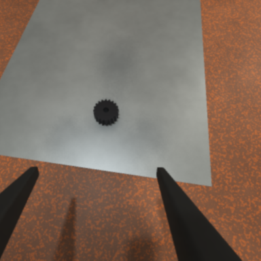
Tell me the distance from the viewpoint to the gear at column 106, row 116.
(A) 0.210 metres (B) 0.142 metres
(A)
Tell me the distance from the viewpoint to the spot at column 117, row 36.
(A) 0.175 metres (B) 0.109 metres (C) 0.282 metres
(C)
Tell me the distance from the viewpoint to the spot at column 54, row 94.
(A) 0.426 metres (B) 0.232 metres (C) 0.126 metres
(B)
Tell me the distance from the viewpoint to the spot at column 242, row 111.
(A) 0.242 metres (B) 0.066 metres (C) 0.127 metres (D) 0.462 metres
(A)
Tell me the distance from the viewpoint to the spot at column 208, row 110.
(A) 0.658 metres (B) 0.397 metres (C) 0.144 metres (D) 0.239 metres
(D)
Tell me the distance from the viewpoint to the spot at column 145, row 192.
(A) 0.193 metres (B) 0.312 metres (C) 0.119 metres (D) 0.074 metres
(A)
